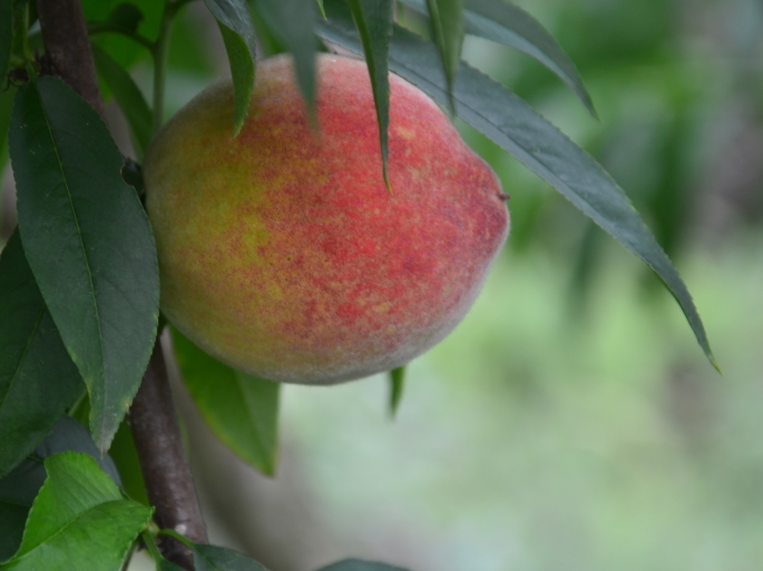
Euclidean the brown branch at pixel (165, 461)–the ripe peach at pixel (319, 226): 0.064 metres
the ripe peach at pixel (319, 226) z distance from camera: 0.256 metres
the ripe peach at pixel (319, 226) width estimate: 0.067 metres
